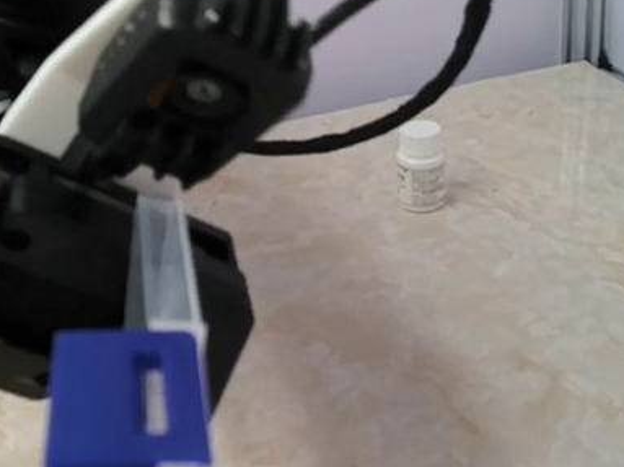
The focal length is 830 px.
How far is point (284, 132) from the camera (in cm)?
73.7
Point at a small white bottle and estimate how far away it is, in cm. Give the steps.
Position in the image: (421, 152)
Opposite edges: (398, 166), (443, 166)
Span in pixels = 443 - 398 = 45 px
Real span ≈ 3.2 cm
Depth = focal length * real span / span in pixels = 830 * 3.2 / 45 = 59.0 cm
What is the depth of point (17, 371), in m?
0.229
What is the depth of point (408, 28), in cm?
79.7
